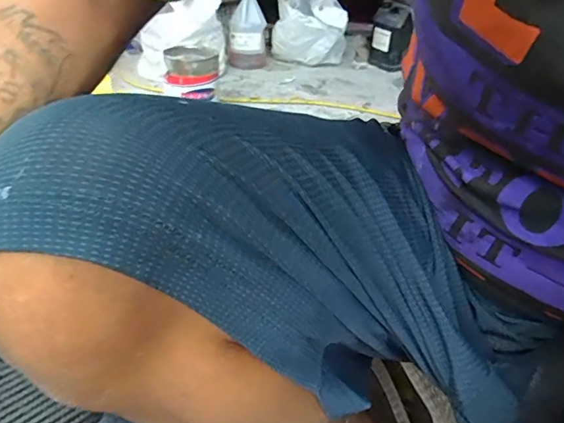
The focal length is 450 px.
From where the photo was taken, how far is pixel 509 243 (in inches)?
11.79

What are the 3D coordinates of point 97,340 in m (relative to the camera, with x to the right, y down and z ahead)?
(-0.062, 0.044, 0.153)

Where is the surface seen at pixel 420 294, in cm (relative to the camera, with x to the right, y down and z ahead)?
(7.9, 4.7, 26.6)

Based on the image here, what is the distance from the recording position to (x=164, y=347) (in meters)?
0.17

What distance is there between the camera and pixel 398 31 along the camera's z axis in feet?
5.88

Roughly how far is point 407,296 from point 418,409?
0.38 m

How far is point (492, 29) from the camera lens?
192 mm

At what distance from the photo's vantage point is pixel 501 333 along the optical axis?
0.34 meters

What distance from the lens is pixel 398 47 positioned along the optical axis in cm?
182.1

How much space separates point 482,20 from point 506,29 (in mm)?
12

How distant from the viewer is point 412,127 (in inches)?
14.01

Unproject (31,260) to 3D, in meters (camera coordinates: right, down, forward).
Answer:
(-0.077, 0.015, 0.138)

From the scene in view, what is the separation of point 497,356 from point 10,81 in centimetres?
36.4

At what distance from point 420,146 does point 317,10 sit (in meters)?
1.49

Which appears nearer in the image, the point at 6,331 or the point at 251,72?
the point at 6,331

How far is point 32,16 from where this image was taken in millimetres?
250

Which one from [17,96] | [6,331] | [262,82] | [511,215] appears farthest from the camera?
[262,82]

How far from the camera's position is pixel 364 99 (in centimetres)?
157.9

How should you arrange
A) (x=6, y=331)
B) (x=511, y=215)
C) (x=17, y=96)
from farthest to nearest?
(x=511, y=215) > (x=17, y=96) > (x=6, y=331)

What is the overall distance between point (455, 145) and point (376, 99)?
4.381ft

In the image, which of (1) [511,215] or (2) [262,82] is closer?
(1) [511,215]

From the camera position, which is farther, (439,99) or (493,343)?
(493,343)

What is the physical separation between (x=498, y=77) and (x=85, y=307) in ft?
0.64
